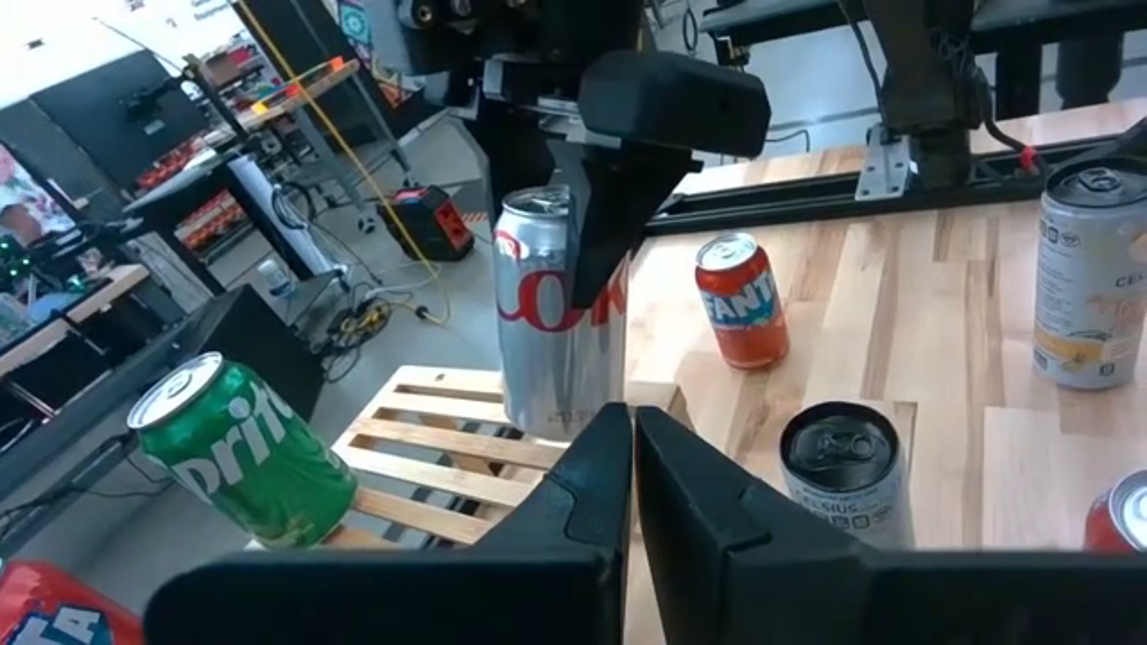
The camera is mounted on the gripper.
The red can at x=735, y=271 is roughly 2.4 inches across.
The overall length of the red can at x=735, y=271 works out to 5.0 inches.
Of the pair the Diet Coke can at x=563, y=343 and the red can at x=735, y=271, the one farther out is the red can.
